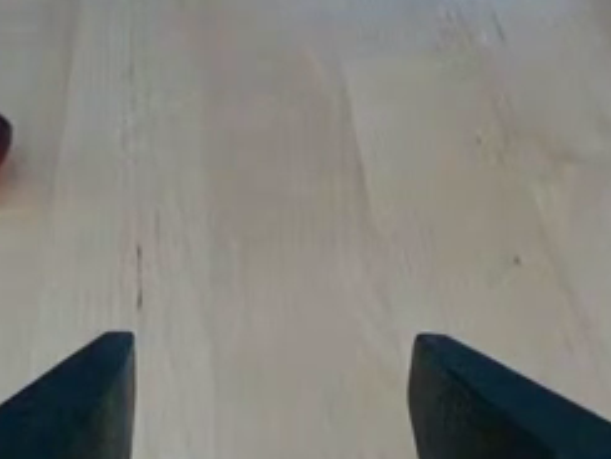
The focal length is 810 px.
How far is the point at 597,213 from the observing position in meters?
0.239

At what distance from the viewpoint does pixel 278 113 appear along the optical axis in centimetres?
26.0

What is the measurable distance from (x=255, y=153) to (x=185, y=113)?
0.096 feet

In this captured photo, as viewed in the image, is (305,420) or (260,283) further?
(260,283)

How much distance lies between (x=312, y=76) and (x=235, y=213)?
0.218 ft

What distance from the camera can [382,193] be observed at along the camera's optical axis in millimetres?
240

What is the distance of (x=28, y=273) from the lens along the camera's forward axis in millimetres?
213

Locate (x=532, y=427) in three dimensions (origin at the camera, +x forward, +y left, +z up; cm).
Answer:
(8.0, -2.1, -1.9)

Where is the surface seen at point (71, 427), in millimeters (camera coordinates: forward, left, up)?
(74, 22, -19)

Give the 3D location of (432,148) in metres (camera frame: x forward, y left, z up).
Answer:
(0.253, -0.038, 0.025)

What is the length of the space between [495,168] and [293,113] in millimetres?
64

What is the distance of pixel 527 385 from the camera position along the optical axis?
0.091 m

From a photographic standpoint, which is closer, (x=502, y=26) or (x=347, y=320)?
(x=347, y=320)

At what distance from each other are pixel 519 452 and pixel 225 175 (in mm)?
172

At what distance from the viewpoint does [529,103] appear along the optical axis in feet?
0.882

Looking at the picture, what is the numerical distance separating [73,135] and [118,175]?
0.078ft

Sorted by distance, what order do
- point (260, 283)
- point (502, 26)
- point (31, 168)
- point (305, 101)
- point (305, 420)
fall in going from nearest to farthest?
point (305, 420), point (260, 283), point (31, 168), point (305, 101), point (502, 26)

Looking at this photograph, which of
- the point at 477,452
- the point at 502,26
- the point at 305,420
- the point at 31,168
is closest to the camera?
the point at 477,452

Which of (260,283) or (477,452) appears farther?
(260,283)

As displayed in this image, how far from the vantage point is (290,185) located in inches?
9.42

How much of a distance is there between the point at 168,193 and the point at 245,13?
9.3 cm

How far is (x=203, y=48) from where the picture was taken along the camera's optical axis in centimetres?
28.1

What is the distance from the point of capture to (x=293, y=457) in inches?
7.23
